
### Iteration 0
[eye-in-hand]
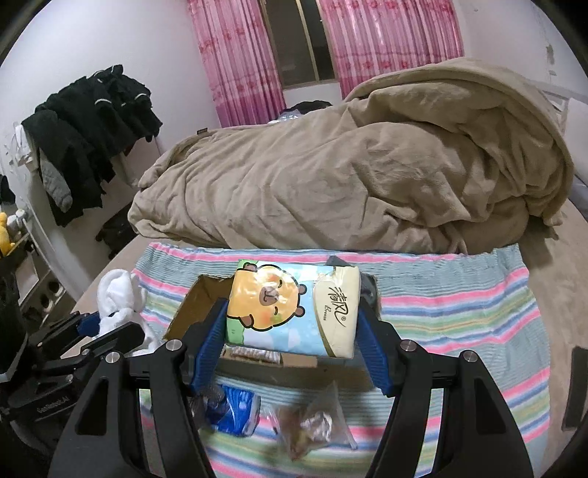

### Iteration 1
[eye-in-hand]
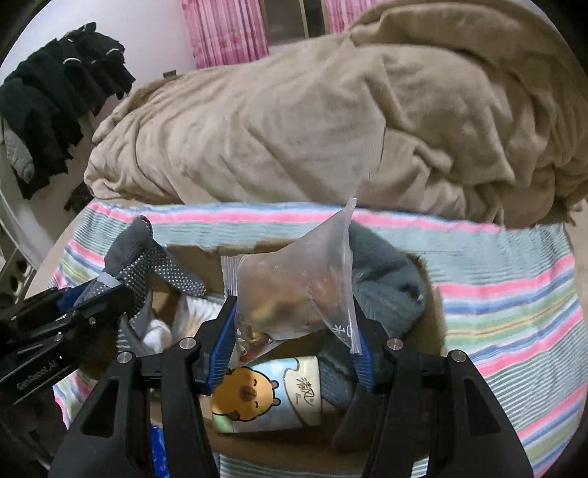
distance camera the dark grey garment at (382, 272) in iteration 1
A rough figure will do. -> Approximately 13 centimeters.
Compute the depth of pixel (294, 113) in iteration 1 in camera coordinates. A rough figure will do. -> Roughly 22 centimeters.
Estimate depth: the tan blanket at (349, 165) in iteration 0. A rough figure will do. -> 34 centimeters, roughly.
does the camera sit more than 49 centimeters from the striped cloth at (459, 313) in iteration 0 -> No
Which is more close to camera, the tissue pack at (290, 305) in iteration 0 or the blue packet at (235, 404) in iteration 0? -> That would be the tissue pack.
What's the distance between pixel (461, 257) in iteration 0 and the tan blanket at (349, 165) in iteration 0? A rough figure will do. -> Best guess: 24 centimeters.
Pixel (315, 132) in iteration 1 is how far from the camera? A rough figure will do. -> Around 22 centimeters.
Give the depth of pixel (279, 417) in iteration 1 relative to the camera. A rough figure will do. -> Depth: 10 centimeters.
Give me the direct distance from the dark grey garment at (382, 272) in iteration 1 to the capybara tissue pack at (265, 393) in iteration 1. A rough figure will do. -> approx 10 centimeters
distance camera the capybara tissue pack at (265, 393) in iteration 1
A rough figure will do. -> The capybara tissue pack at (265, 393) in iteration 1 sits about 11 centimeters away.
